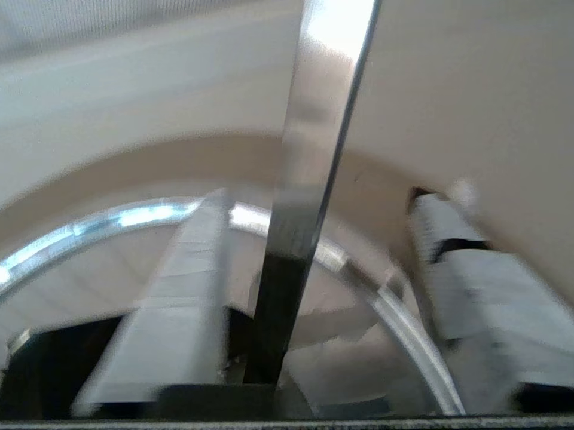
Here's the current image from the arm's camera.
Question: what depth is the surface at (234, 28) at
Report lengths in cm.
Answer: About 18.9 centimeters

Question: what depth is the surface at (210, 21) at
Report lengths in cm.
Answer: About 19.0 centimeters

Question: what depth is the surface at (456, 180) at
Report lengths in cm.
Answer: About 14.6 centimeters

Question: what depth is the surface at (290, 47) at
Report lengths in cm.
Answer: About 19.4 centimeters

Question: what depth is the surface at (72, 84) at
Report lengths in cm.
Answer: About 21.4 centimeters

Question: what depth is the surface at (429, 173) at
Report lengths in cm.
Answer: About 15.0 centimeters

